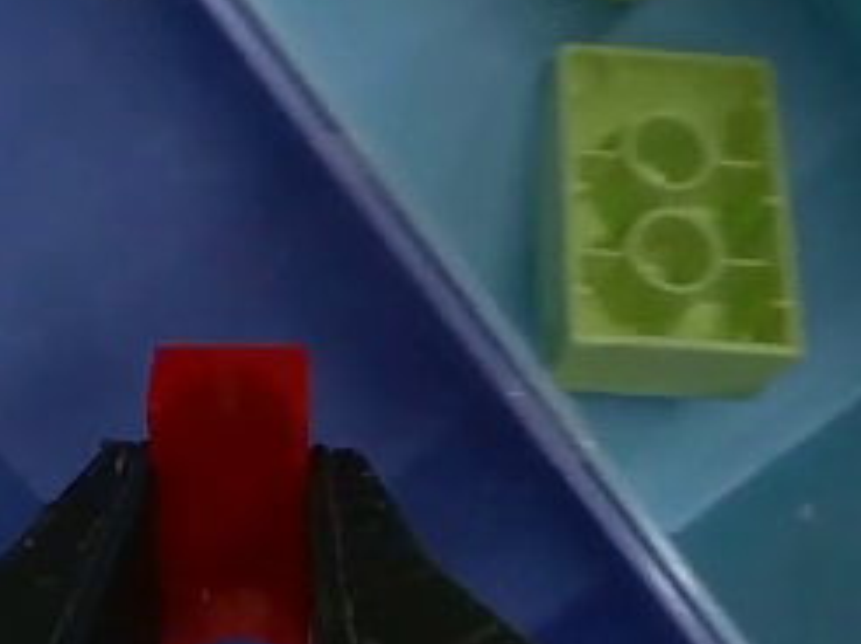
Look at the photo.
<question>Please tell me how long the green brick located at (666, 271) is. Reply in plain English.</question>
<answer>Along its longest axis, the green brick located at (666, 271) measures 0.050 metres.</answer>
